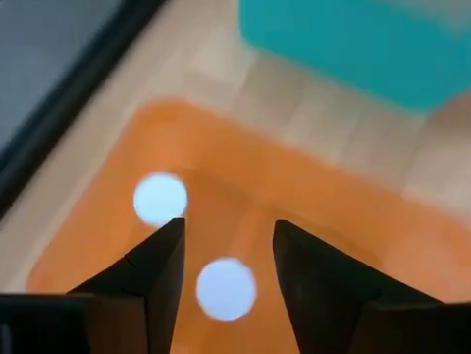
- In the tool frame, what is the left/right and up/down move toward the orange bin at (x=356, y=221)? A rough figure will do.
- Right: 9 centimetres and down: 4 centimetres.
